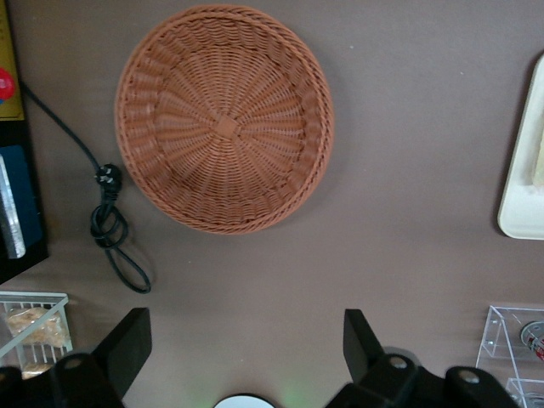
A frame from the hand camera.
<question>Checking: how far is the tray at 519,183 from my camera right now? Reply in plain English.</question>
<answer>That's 46.9 centimetres.</answer>
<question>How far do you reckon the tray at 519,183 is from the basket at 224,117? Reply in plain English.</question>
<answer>Roughly 43.3 centimetres in a straight line.</answer>
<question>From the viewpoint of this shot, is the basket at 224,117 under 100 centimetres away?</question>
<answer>Yes.</answer>
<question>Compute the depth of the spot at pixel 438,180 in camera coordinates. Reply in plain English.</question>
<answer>Depth: 48.2 centimetres.</answer>
